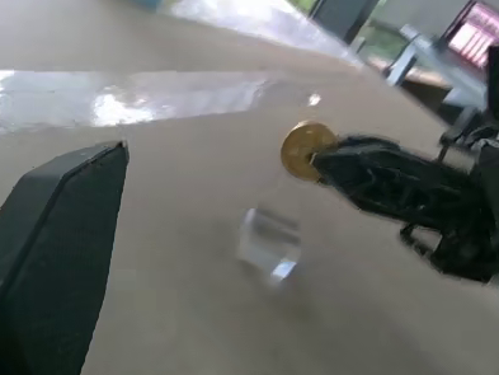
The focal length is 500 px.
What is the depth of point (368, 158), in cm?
23.4
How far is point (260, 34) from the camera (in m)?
0.611
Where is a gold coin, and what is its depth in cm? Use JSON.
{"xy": [304, 148], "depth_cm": 25.2}
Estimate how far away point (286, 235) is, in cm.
27.8
